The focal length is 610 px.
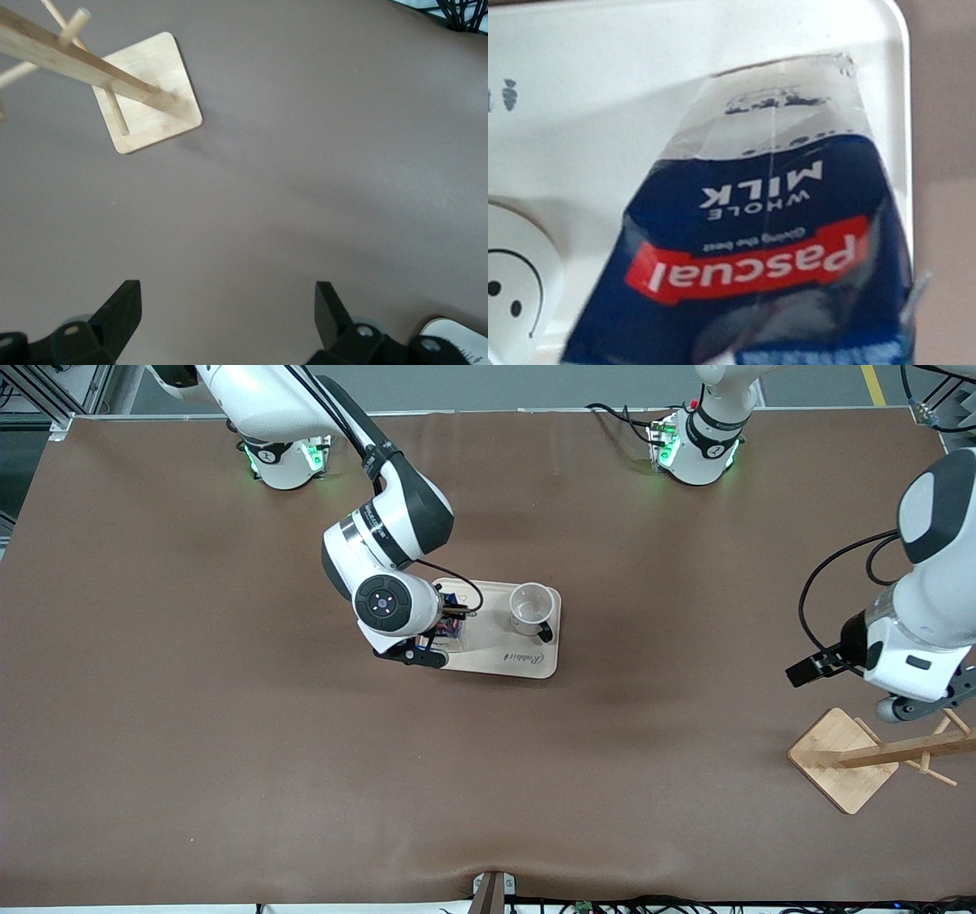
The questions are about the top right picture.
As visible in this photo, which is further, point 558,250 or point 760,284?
point 558,250

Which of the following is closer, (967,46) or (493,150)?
(967,46)

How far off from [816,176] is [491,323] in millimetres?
192

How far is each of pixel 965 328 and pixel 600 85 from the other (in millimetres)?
259

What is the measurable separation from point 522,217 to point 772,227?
22.9 cm

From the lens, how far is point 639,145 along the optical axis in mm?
318

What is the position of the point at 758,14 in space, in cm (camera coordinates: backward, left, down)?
(-27.5, -1.3, -7.6)

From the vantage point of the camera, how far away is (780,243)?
0.14m

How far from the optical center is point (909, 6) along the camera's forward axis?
0.27 metres

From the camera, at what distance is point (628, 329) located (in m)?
0.12

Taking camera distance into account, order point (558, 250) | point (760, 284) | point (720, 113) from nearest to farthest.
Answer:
1. point (760, 284)
2. point (720, 113)
3. point (558, 250)

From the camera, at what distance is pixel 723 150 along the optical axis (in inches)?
7.46

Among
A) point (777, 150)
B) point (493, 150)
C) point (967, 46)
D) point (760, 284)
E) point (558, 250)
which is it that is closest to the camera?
point (760, 284)

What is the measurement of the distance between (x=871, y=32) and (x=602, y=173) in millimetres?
155

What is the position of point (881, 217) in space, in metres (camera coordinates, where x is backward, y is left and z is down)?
(-0.140, -0.035, 0.008)

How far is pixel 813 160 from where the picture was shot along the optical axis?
0.563ft

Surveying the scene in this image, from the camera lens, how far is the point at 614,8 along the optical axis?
28.3 centimetres

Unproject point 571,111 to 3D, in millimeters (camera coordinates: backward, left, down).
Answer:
(-313, 77, -35)

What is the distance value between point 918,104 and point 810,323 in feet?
0.68

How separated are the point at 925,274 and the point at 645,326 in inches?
9.45

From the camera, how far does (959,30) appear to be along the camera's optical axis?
0.898 ft

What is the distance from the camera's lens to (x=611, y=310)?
13.0 cm

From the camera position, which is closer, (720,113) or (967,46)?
(720,113)
